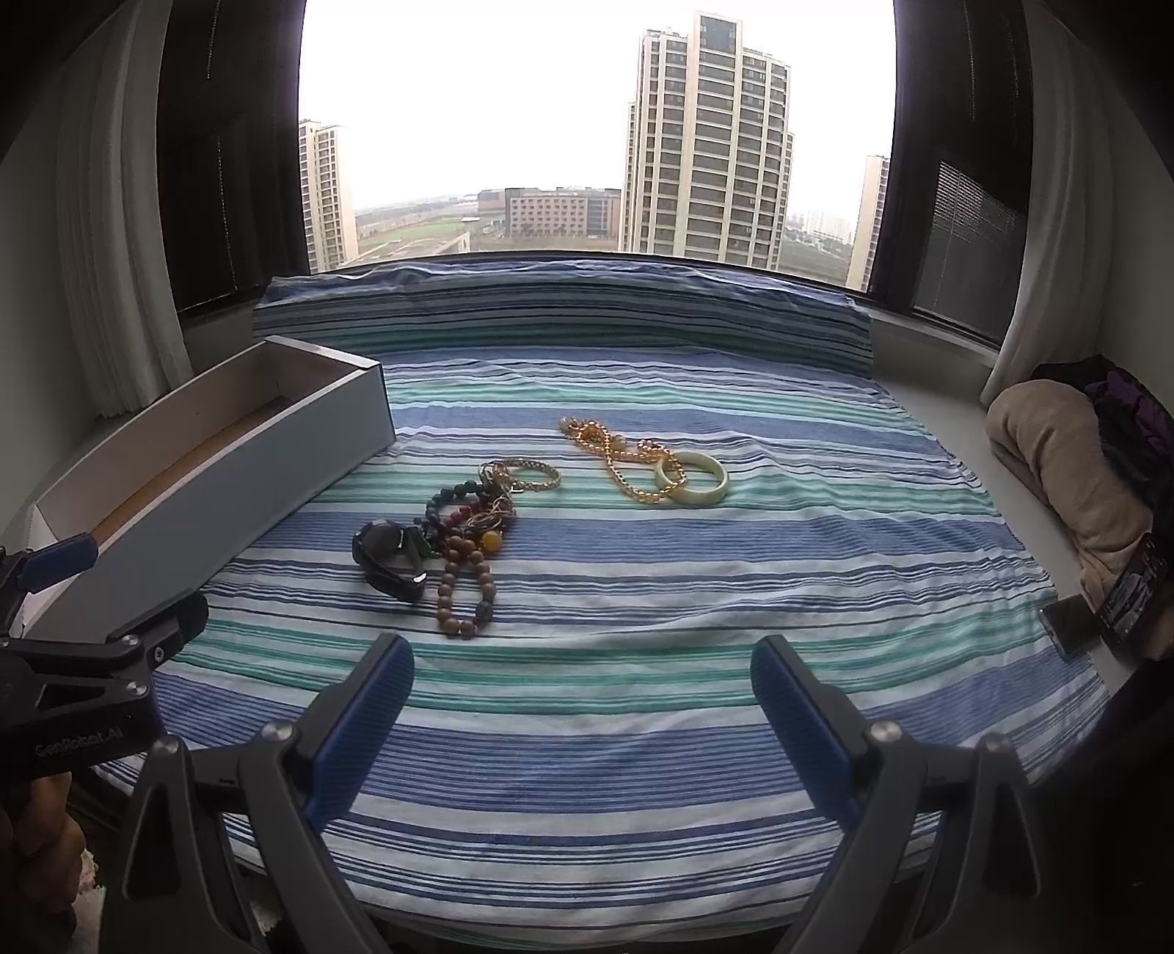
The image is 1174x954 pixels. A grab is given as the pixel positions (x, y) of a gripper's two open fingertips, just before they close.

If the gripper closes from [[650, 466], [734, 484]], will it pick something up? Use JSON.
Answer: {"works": true}

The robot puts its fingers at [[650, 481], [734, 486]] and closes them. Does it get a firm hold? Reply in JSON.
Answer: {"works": true}

